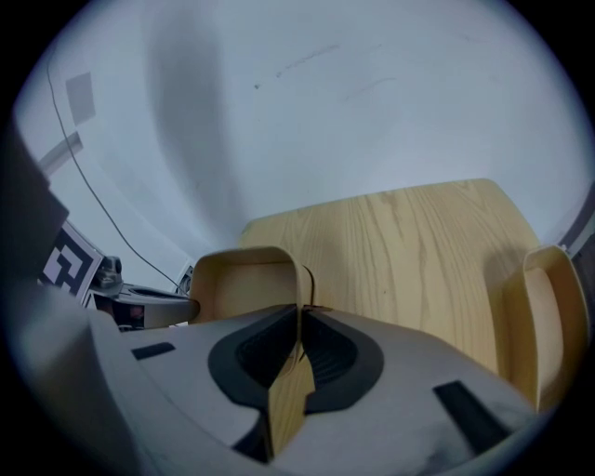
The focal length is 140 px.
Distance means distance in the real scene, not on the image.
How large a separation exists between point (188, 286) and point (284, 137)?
0.709 m

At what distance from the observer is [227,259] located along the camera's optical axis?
17.5 centimetres

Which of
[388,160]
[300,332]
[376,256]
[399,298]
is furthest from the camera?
[388,160]

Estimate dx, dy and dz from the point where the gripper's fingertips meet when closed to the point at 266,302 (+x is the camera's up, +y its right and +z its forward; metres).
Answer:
(-0.022, -0.028, 0.039)

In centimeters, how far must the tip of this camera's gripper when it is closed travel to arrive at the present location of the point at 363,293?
9.4

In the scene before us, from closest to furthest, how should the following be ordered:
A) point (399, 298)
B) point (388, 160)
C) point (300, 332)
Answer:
point (300, 332)
point (399, 298)
point (388, 160)

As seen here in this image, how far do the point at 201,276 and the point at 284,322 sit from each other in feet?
0.475

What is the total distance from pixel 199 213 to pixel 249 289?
41.5 centimetres

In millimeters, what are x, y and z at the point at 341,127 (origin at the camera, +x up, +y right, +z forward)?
(163, 66, 175)

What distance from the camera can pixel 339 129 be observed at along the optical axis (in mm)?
178

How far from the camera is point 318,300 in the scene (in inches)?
6.52

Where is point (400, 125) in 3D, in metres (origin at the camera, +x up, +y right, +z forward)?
(0.163, 0.151, 0.145)

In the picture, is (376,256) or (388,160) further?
(388,160)

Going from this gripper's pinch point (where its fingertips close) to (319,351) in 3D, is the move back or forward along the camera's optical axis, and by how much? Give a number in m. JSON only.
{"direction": "back", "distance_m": 0.029}

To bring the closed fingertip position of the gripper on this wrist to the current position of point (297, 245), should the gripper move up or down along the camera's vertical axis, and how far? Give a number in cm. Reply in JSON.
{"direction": "up", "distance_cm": 3.5}

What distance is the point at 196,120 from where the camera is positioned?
0.191 m

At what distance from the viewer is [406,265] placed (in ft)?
0.465

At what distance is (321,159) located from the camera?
0.222 meters

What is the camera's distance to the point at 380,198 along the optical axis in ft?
0.742

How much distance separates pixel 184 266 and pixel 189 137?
0.569m

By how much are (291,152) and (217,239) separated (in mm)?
474

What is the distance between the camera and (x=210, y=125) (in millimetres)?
199

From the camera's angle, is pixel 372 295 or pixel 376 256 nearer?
pixel 372 295

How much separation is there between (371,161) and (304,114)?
0.131m

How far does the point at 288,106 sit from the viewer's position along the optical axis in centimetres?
16.5

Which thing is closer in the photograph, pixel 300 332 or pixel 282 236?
pixel 300 332

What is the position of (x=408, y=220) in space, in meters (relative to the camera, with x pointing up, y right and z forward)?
(0.022, 0.164, 0.175)
